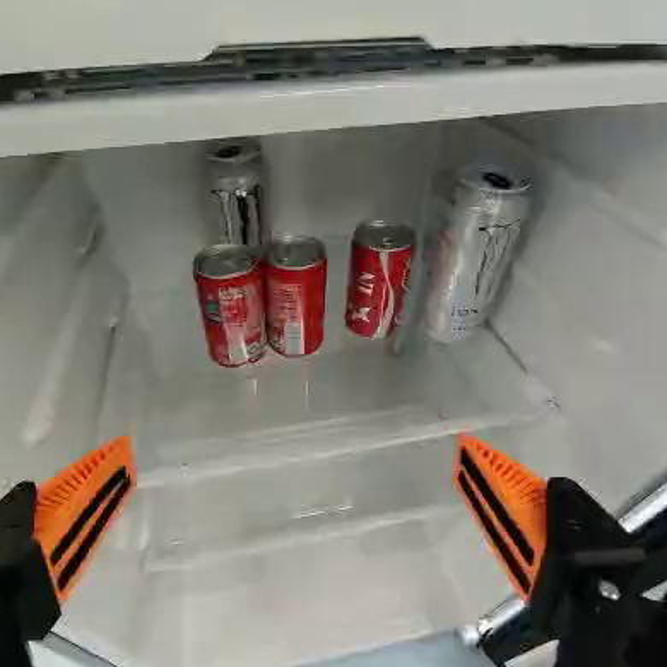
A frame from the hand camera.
[INFO] the red soda can length estimate: 4.4 in
[INFO] the red soda can est. width: 2.1 in
[INFO] the red soda can depth (from camera): 14.5 in
